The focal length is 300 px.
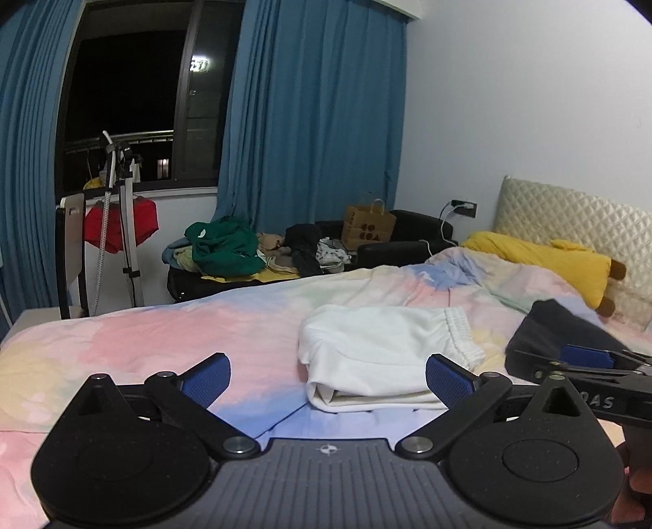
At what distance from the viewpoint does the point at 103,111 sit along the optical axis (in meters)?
1.32

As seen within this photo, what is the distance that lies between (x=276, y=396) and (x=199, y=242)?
117.3cm

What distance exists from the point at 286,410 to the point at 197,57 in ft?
6.99

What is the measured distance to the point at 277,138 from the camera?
5.768 feet

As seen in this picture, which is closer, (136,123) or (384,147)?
(136,123)

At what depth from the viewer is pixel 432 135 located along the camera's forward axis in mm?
1902

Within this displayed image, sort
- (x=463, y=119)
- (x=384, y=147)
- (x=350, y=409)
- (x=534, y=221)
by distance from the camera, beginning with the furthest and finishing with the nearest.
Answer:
(x=384, y=147) → (x=463, y=119) → (x=534, y=221) → (x=350, y=409)

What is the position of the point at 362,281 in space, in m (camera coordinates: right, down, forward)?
(0.119, -0.004, 1.108)

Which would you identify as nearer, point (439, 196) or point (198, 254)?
point (198, 254)

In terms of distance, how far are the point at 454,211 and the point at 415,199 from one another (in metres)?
0.37

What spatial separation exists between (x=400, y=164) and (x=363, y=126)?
0.43 metres

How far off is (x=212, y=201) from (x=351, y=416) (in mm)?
1645

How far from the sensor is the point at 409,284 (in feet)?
3.78

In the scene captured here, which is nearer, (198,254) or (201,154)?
(198,254)

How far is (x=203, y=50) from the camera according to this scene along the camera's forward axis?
4.747ft

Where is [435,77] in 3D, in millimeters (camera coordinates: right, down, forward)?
(779, -1510, 1756)

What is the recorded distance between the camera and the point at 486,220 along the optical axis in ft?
5.48

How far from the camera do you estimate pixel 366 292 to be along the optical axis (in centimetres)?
103.8

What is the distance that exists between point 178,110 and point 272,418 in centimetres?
191.7

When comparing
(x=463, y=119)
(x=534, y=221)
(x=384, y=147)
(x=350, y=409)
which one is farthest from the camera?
(x=384, y=147)

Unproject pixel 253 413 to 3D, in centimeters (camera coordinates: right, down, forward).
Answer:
(-14.0, 24.1, 50.5)

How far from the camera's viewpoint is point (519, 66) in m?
1.22

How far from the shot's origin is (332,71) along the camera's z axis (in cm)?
174.7
